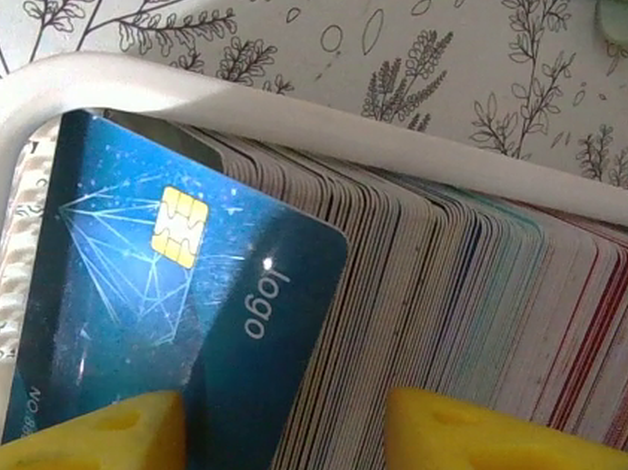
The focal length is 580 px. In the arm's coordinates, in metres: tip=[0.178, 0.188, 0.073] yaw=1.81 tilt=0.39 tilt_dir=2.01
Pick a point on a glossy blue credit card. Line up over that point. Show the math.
Glossy blue credit card: pixel (155, 285)
Where the gripper would land: (189, 254)
Error right in the picture ≈ -0.017 m
Error up in the picture ≈ 0.023 m, after correcting for the viewing angle (in raw pixels, the point is below the landing spot)
Picture right, in the arm's axes = (cos(yaw), sin(yaw)) = (cos(1.81), sin(1.81)) = (-0.237, 0.972)
Picture up, in the arm's axes = (-sin(yaw), cos(yaw)) = (-0.972, -0.237)
Move = error right · picture right + error up · picture up = -0.017 · (-0.237, 0.972) + 0.023 · (-0.972, -0.237) = (-0.018, -0.022) m
Target = tip + move = (0.178, 0.188) + (-0.018, -0.022) = (0.160, 0.166) m
Distance to move = √((-0.018)² + (-0.022)²) = 0.028 m
Lined up before the move (within 0.02 m)? 0.028 ≥ 0.02, so no
